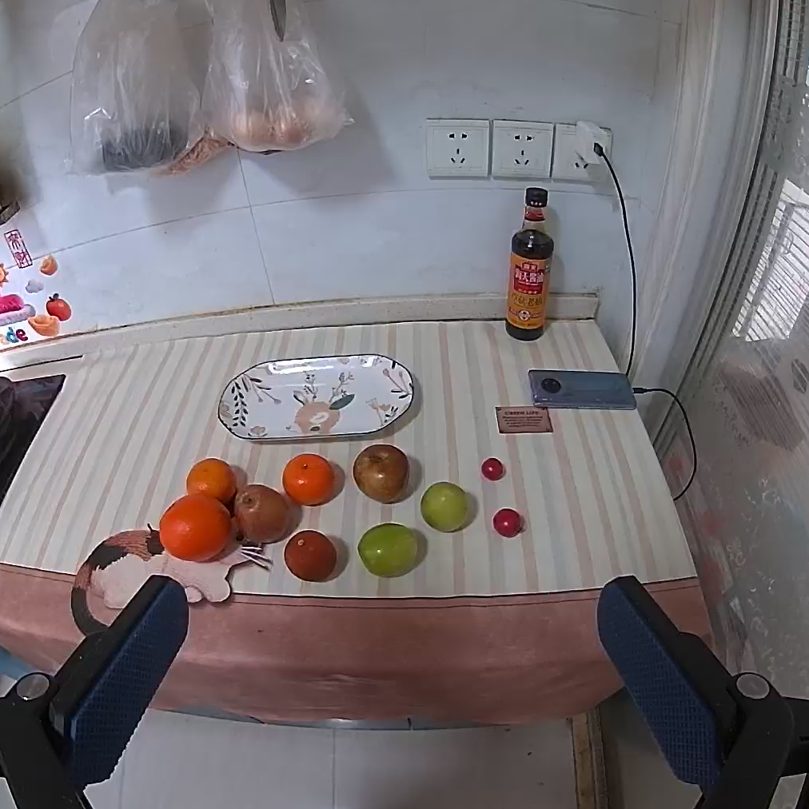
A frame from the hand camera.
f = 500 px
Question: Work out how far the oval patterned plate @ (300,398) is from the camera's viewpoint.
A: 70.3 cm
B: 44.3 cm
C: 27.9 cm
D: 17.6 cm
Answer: A

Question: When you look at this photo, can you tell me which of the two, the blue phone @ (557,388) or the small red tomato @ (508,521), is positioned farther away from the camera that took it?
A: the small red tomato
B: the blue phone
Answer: B

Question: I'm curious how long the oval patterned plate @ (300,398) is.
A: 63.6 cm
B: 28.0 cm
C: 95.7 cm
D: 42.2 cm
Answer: B

